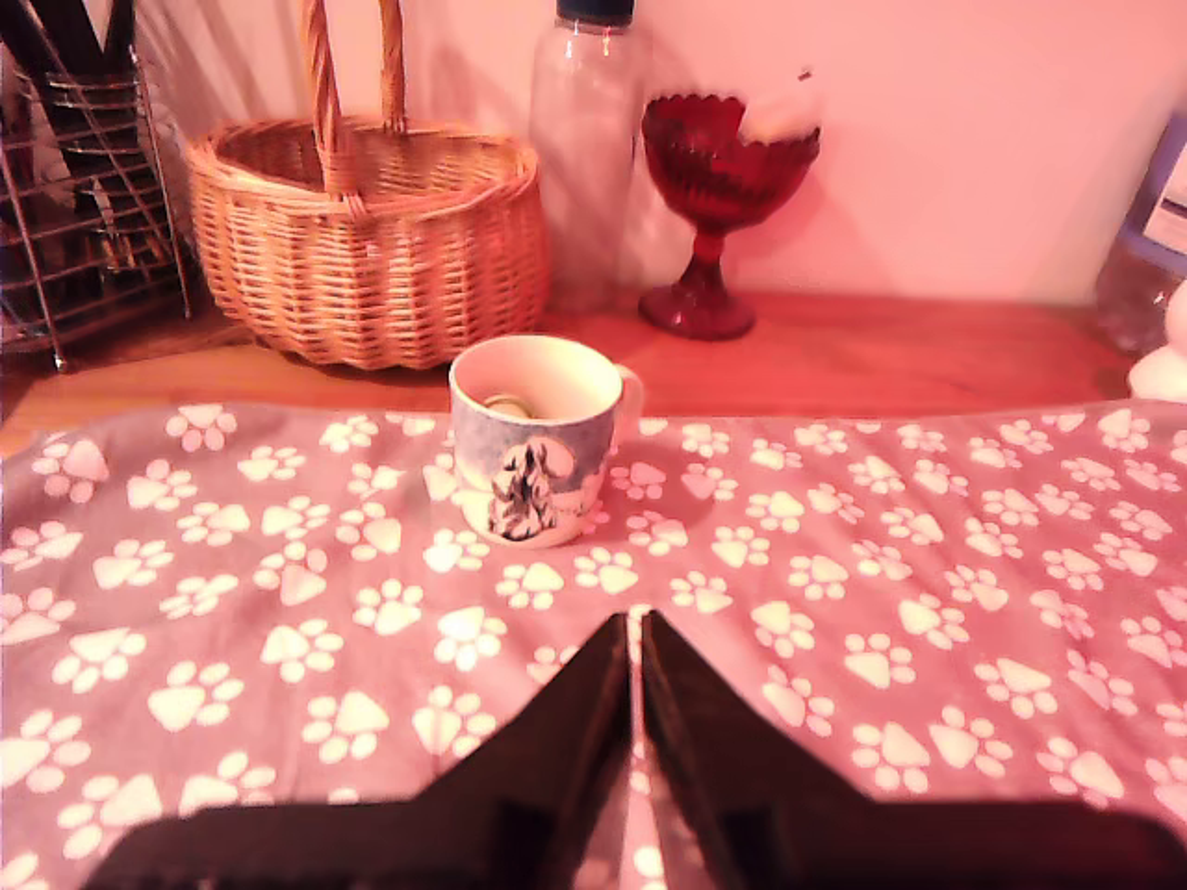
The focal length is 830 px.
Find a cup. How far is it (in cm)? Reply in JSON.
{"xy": [531, 434], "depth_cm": 37.4}
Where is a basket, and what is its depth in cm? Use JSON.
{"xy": [362, 241], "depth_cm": 46.8}
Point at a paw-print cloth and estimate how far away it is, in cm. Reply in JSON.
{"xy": [891, 559], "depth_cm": 43.9}
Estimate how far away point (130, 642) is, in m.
0.348
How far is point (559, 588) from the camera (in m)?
0.399
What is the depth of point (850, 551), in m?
0.441
